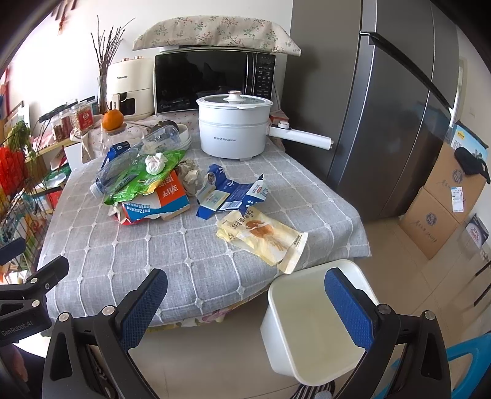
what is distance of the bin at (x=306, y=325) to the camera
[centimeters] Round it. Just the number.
39
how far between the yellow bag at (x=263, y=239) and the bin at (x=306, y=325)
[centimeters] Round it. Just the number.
27
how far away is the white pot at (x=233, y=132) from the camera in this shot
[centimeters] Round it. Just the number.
48
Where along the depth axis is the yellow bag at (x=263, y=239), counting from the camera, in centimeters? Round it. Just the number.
32
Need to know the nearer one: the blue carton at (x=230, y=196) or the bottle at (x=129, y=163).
bottle
